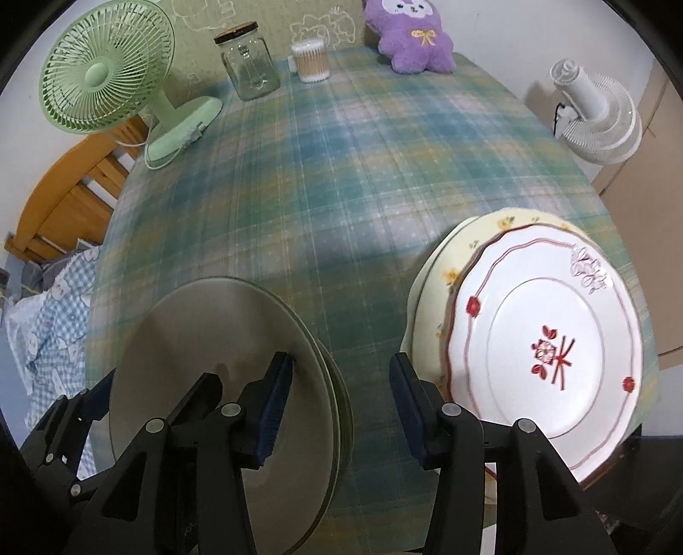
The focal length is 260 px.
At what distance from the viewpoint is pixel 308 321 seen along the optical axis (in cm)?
19.4

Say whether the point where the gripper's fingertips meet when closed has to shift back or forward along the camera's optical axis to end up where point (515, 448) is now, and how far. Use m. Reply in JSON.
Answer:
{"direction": "back", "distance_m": 0.073}

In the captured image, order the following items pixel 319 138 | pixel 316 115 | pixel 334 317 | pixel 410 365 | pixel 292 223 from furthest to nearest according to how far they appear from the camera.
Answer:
pixel 316 115, pixel 319 138, pixel 292 223, pixel 334 317, pixel 410 365

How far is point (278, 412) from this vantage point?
88 mm

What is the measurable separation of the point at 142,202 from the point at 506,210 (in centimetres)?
43.8

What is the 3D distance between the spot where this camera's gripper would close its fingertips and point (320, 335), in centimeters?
6.2

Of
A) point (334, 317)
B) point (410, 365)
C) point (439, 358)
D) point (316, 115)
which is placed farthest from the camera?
point (316, 115)

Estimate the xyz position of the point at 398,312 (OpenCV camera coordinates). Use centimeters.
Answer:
(4.3, 1.4, 18.7)

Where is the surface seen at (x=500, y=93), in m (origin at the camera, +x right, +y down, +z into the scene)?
(0.264, -0.325, 0.276)

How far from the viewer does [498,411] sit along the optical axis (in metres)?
0.123

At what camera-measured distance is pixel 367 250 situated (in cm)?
20.7

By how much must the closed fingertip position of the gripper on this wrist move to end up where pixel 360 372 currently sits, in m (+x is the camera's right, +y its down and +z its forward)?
(0.013, 0.019, 0.047)

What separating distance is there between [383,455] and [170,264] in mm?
265

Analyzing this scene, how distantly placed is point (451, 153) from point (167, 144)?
16.75 inches

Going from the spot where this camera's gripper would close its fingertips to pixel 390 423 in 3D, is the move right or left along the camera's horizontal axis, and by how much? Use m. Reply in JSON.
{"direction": "right", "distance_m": 0.033}

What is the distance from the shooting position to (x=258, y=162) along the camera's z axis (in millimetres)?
267

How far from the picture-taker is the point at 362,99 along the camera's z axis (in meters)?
0.290

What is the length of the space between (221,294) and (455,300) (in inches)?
4.77

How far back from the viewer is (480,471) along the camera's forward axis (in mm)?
48

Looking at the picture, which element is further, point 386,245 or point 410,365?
point 386,245

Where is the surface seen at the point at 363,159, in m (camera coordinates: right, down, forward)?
(0.025, -0.135, 0.244)

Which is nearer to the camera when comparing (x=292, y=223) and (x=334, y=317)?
(x=334, y=317)

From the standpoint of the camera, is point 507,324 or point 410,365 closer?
point 410,365

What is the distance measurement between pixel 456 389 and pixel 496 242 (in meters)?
0.093

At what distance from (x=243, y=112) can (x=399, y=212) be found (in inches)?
12.39

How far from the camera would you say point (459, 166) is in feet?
0.741

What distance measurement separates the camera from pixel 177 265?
0.767 ft
